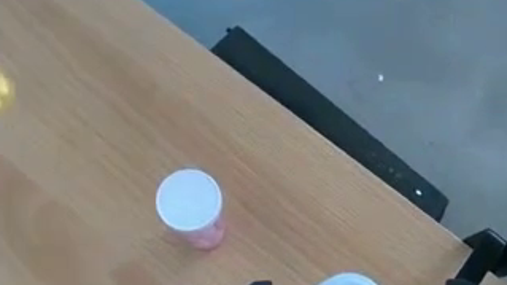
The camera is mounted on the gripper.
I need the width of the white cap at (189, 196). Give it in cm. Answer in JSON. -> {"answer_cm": 2.6}
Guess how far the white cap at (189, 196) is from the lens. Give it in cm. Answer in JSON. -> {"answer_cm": 21.0}
